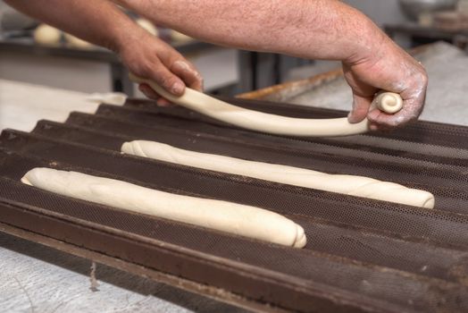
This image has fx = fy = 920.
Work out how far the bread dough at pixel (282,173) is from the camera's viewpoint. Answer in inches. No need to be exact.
43 inches
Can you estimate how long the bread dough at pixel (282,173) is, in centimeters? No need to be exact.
37 centimeters
